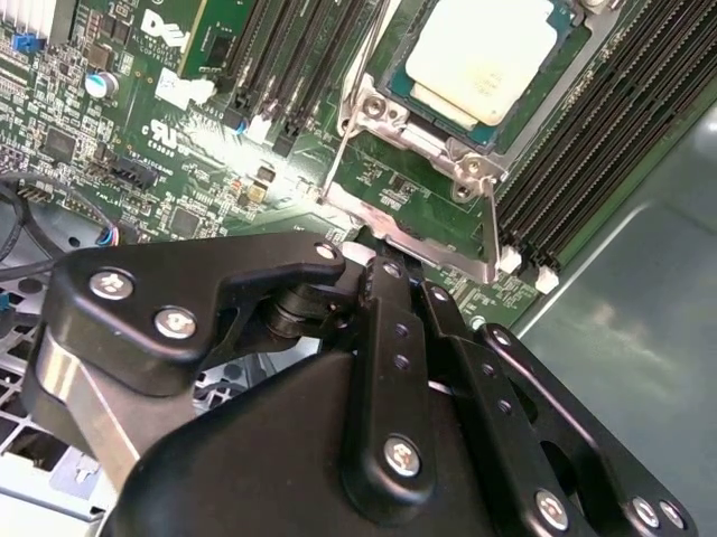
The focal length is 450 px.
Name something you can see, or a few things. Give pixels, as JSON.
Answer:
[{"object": "silver metal plate", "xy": [433, 244]}]

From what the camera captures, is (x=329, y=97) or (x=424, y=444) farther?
(x=329, y=97)

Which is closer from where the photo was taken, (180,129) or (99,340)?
(99,340)

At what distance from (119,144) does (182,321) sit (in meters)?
0.148

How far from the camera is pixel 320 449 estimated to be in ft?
0.212

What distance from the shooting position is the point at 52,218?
0.705 ft

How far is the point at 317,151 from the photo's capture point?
18.4cm

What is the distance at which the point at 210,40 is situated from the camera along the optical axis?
0.142m

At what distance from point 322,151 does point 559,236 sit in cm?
11.0

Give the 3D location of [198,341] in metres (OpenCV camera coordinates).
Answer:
(-0.024, 0.012, 0.068)

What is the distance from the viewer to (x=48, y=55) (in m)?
0.169

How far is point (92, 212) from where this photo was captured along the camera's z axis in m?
0.199

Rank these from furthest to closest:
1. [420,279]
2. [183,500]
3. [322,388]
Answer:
[420,279] > [322,388] > [183,500]

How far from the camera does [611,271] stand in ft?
0.602

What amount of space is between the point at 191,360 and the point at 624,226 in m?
0.187

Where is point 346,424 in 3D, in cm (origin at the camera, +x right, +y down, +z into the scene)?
(-0.2, 2.5, 7.0)

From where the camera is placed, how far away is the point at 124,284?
0.231ft
